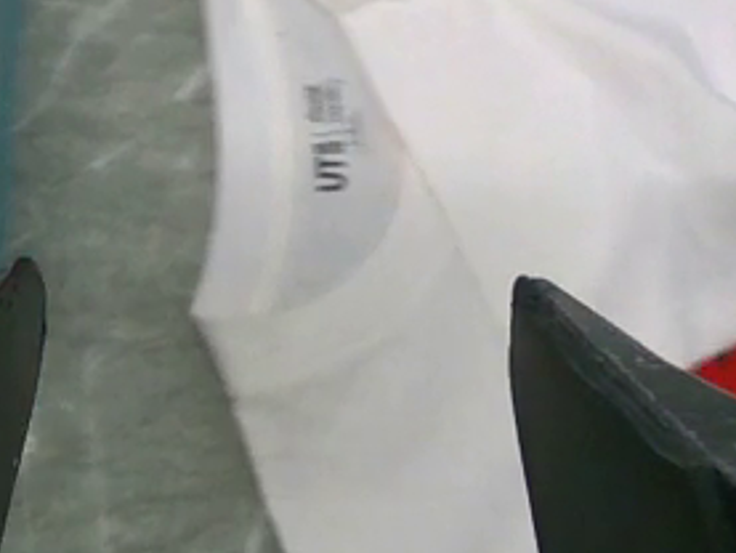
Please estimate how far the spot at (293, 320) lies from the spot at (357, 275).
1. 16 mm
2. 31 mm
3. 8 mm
2.
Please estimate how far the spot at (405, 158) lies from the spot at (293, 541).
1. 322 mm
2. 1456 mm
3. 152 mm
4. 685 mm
3.
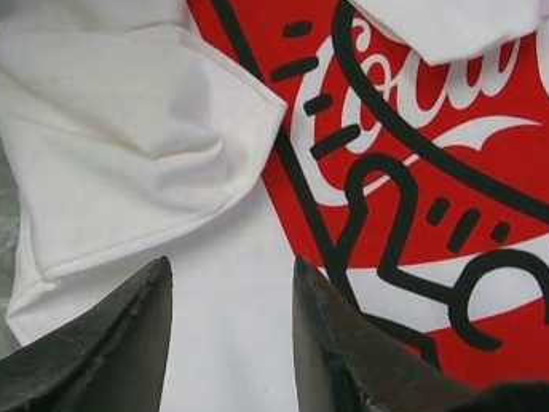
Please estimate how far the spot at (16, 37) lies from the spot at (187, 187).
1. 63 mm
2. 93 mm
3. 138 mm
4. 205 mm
2.
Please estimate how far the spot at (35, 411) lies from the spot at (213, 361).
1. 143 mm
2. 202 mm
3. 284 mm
2.
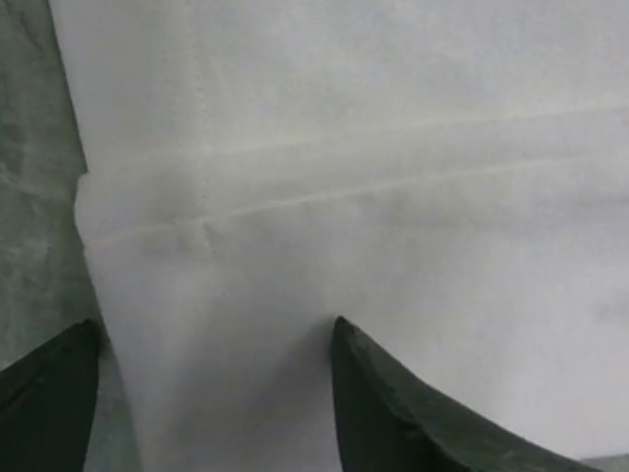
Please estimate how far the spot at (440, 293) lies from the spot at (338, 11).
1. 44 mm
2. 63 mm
2.
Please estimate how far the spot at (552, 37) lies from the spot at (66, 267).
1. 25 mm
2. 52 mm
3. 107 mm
3.
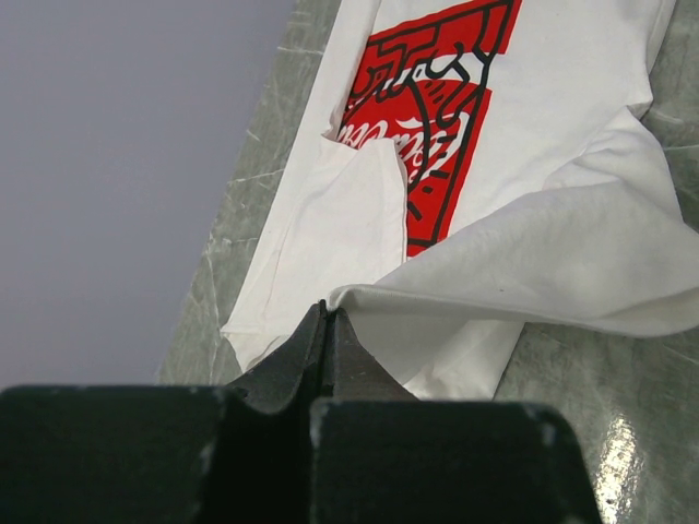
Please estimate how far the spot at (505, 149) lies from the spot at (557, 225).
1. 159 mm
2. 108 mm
1.
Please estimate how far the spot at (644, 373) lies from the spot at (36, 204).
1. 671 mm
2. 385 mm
1.
